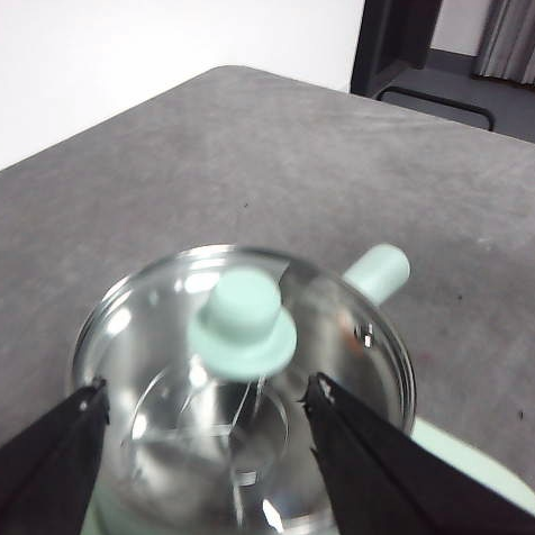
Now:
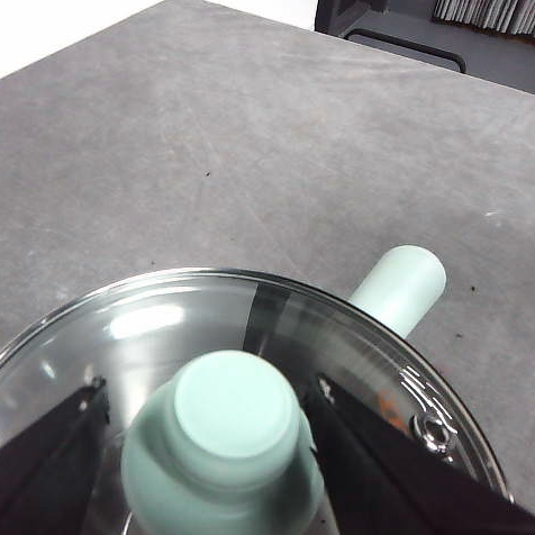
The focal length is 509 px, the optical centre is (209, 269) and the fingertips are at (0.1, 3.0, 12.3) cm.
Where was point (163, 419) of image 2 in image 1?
[210, 304]
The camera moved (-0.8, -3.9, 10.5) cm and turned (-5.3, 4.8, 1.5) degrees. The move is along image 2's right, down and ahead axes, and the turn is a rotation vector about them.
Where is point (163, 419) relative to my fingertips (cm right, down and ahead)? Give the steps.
Same point in image 1: (210, 304)
Lens distortion: small
With the camera's turn undone = (210, 304) rotated by (5.3, -4.8, -1.5) degrees = (168, 257)
Shift in y = 257 - 419 = -162 px
Pixels from centre = 257 - 269 = -12 px
Depth = (focal length × move down - pixels from centre × move ahead) / shift = (509 × (-3.9) - (-12) × 10.5) / (-162) = (-1985.1 - (-126)) / (-162) = -1859.1 / (-162) = 11.5 cm
Right of the camera = (x - centre x) × depth / focal length = (163 - 209) × 11.5 / 509 = -1.0 cm
Down from the camera = (y - centre y) × depth / focal length = (419 - 269) × 11.5 / 509 = 3.4 cm
Offset = (right, down, depth) - fingertips = (-1.0, 3.4, 11.5) - (0.1, 3.0, 12.3) = (-1.1, 0.4, -0.8) cm
Between the fingers? yes
